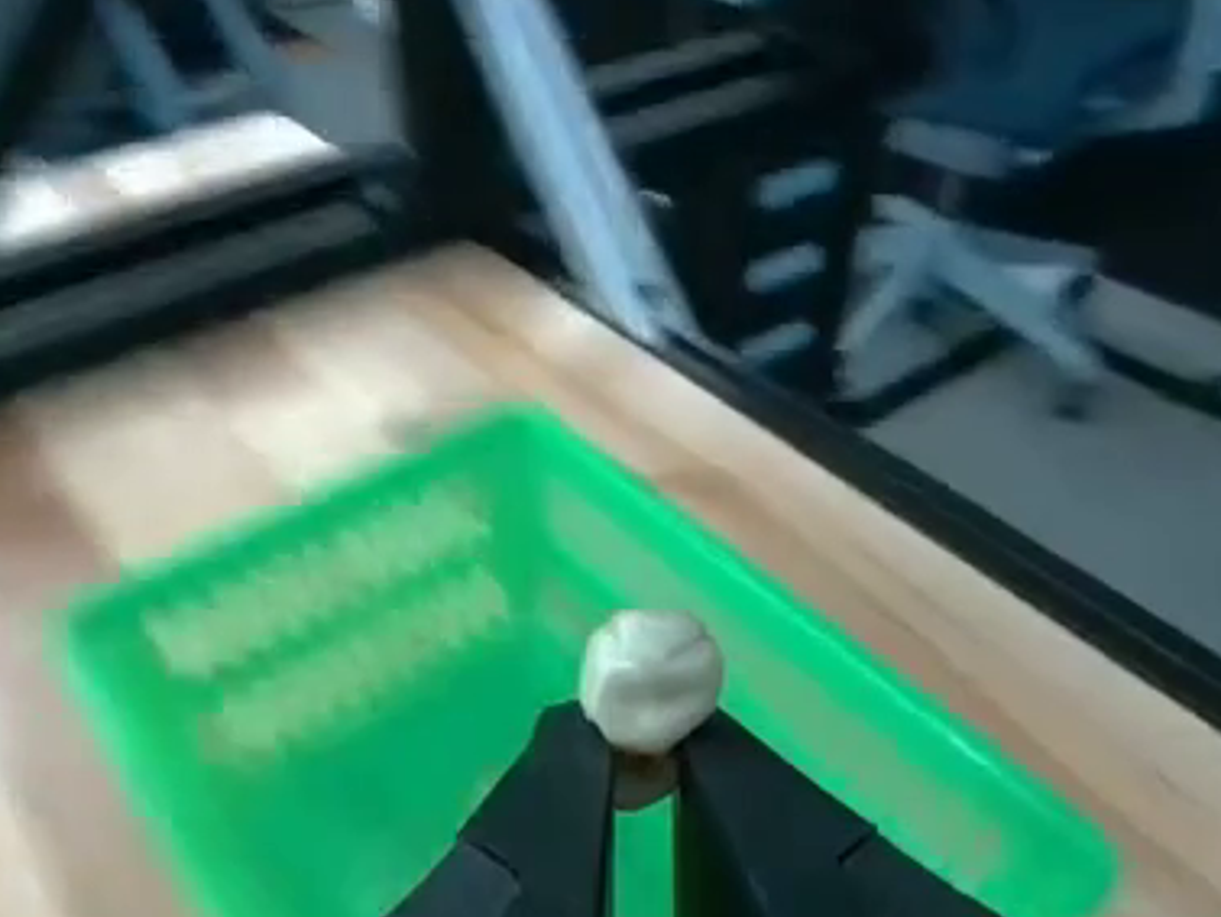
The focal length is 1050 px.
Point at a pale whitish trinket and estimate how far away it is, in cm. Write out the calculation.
Location: (652, 675)
Edge pixels: (649, 610), (649, 801)
Apparent span = 801 - 610 = 191 px
Actual span: about 1.9 cm
Depth = focal length * actual span / apparent span = 1050 * 1.9 / 191 = 10.4 cm
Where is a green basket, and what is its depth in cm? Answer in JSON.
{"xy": [798, 688], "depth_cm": 19.3}
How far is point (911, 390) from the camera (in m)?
1.849
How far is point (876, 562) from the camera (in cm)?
28.1
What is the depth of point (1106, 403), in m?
1.794
